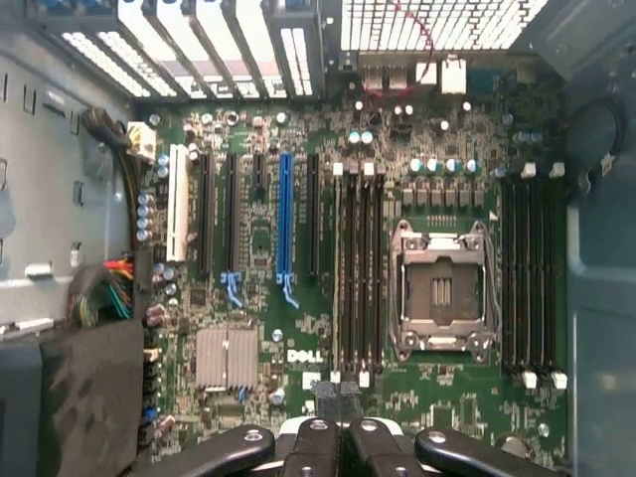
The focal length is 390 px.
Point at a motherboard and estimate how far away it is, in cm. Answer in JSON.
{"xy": [361, 238], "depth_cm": 29.4}
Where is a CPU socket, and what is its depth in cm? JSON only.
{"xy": [440, 280], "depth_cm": 29.0}
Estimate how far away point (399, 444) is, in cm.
8.8
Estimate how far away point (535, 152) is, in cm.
29.3
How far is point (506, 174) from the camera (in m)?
0.287
